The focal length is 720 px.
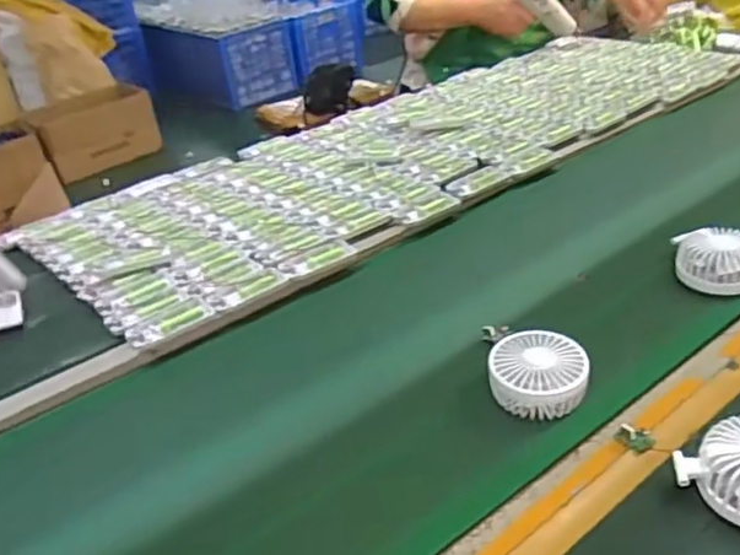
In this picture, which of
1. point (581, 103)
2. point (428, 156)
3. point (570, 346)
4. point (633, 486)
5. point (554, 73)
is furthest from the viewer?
point (554, 73)

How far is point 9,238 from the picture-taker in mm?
1057

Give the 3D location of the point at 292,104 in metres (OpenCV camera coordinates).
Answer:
(-0.223, -0.499, 2.082)

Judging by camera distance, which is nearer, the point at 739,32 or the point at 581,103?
the point at 581,103

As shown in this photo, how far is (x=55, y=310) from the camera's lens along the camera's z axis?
34.46 inches

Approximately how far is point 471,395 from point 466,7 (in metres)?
1.142

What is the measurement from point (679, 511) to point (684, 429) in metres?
0.081

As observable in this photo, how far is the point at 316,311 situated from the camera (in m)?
0.830

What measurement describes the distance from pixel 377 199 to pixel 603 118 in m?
0.458

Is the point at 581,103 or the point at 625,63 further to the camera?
the point at 625,63

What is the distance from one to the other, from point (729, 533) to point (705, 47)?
4.082 ft

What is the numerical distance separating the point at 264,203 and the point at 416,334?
402 mm

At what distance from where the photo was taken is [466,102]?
52.71 inches

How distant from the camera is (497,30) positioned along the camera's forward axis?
1.595 metres

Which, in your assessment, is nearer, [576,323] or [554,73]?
[576,323]

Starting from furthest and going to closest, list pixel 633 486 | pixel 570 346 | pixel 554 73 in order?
pixel 554 73 > pixel 570 346 > pixel 633 486

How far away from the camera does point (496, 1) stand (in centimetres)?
154.5

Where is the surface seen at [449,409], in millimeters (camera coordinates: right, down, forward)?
(75, 124, 673)

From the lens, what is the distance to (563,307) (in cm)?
77.8

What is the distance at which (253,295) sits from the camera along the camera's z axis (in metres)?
0.854

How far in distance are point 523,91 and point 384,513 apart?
965mm

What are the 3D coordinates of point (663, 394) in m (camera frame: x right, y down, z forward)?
(0.269, 0.107, 0.649)

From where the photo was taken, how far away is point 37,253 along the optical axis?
3.371 ft
